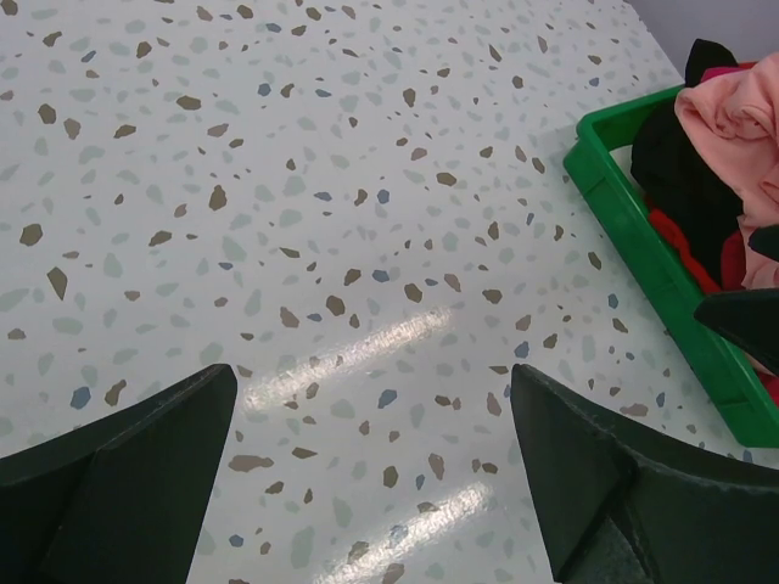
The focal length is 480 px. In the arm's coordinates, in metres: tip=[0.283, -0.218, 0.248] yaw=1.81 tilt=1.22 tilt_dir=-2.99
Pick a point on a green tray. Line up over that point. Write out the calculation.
Green tray: at (721, 365)
Spot straight below the gripper: (314, 436)
Offset right in the image ≈ 0.366 m
Offset up in the image ≈ 0.064 m
Image right, in the arm's axes = (cos(yaw), sin(yaw)) = (cos(1.81), sin(1.81)) = (-0.237, 0.972)
Image up, in the arm's axes = (-sin(yaw), cos(yaw)) = (-0.972, -0.237)
Move = offset right * image right + offset up * image up = 0.366 * (-0.237, 0.972) + 0.064 * (-0.972, -0.237) = (-0.149, 0.341) m
Target = tip + move = (0.283, -0.218) + (-0.149, 0.341) = (0.134, 0.123) m
Length of the move = sqrt((-0.149)^2 + 0.341^2) = 0.372 m
Lined up already (within 0.02 m)? 0.372 >= 0.02, so no
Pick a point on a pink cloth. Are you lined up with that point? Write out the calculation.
Pink cloth: at (726, 114)
Spot straight below the gripper: (314, 436)
Offset right in the image ≈ 0.301 m
Offset up in the image ≈ 0.238 m
Image right, in the arm's axes = (cos(yaw), sin(yaw)) = (cos(1.81), sin(1.81)) = (-0.237, 0.972)
Image up, in the arm's axes = (-sin(yaw), cos(yaw)) = (-0.972, -0.237)
Move = offset right * image right + offset up * image up = 0.301 * (-0.237, 0.972) + 0.238 * (-0.972, -0.237) = (-0.303, 0.236) m
Target = tip + move = (0.283, -0.218) + (-0.303, 0.236) = (-0.020, 0.018) m
Length of the move = sqrt((-0.303)^2 + 0.236^2) = 0.384 m
Lined up (within 0.02 m)? 0.384 >= 0.02, so no
